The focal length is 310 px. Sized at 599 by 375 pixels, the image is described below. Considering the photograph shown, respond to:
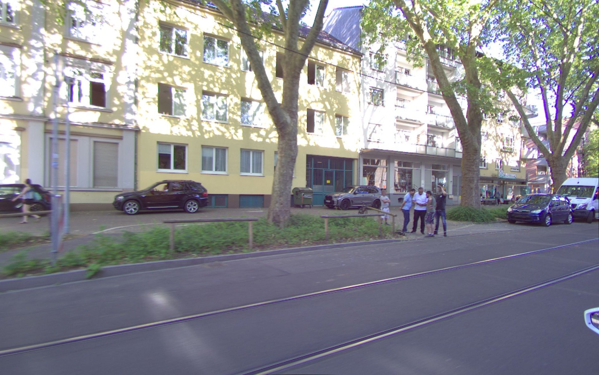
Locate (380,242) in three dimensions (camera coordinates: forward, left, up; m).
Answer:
(9.55, -2.44, -1.57)

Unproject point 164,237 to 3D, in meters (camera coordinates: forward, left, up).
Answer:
(7.24, 3.23, -1.07)

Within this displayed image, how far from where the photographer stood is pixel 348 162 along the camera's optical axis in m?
27.3

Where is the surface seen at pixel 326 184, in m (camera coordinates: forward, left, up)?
(25.23, -2.01, 0.38)

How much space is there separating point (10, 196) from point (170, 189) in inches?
256

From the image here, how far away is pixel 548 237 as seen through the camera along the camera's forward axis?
10.6 metres

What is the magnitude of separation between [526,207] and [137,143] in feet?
70.7

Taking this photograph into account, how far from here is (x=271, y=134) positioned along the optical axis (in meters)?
22.3

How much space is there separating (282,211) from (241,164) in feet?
38.0

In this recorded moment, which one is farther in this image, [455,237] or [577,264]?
[455,237]

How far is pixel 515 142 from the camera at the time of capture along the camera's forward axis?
3974cm

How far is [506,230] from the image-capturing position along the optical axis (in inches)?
499

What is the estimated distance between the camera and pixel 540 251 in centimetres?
783

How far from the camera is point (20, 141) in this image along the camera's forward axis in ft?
51.1

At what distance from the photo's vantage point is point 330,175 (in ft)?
83.5

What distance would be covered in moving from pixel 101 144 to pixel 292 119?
41.9 feet

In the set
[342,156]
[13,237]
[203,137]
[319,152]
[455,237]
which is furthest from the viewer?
[342,156]

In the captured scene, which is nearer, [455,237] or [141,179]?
[455,237]

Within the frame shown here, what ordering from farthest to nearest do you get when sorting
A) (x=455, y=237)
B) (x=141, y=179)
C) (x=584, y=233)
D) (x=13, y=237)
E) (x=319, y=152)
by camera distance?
1. (x=319, y=152)
2. (x=141, y=179)
3. (x=584, y=233)
4. (x=455, y=237)
5. (x=13, y=237)

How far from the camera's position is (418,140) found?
3041cm

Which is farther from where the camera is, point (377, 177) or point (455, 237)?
point (377, 177)

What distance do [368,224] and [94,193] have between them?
15.2 m

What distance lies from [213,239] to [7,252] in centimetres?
429
